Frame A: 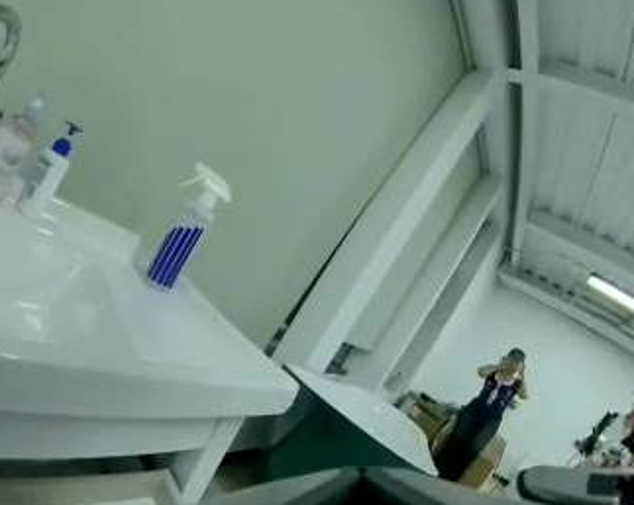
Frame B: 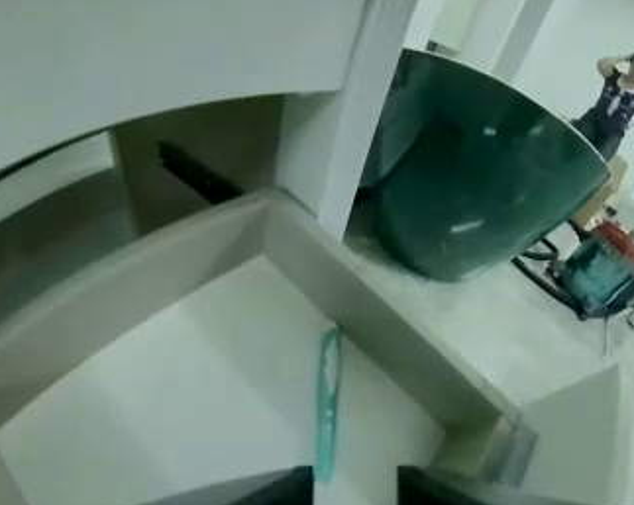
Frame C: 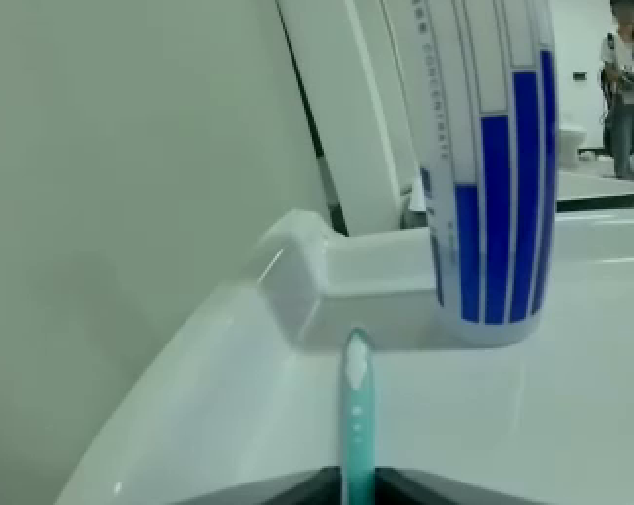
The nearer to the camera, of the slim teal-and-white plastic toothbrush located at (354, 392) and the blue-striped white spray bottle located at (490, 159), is the blue-striped white spray bottle.
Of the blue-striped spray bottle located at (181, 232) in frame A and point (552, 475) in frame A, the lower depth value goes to point (552, 475) in frame A.
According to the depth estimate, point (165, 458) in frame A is 0.39 meters from the camera.
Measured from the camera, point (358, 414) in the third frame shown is 0.12 meters away.
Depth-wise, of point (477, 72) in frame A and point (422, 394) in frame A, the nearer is point (477, 72) in frame A.
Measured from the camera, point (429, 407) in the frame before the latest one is 0.18 meters away.
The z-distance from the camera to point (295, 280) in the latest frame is 0.20 meters.
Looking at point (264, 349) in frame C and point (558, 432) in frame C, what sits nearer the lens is point (558, 432) in frame C.
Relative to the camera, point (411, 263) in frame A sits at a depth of 2.12 meters.
